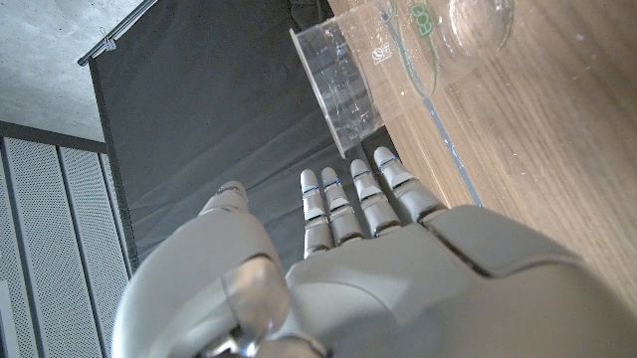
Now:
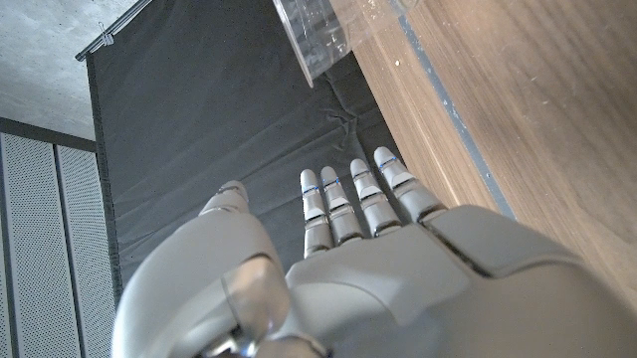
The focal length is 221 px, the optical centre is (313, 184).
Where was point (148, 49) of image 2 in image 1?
[153, 55]
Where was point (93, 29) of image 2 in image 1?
[93, 33]
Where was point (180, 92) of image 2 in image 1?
[189, 100]
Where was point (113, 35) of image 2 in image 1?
[115, 40]
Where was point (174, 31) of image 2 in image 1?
[179, 37]
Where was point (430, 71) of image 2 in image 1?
[435, 111]
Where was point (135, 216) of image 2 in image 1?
[152, 221]
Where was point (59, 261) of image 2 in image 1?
[72, 260]
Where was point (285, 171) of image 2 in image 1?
[294, 179]
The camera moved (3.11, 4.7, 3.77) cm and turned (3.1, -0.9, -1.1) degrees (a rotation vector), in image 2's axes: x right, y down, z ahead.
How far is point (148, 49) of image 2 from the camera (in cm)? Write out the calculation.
Same point in image 1: (153, 55)
Lens distortion: small, but non-square pixels can throw off triangulation
Estimated depth ≈ 77.6 cm
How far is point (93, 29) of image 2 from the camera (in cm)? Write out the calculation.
Same point in image 1: (93, 33)
Lens distortion: small, but non-square pixels can throw off triangulation
Estimated depth ≈ 91.8 cm
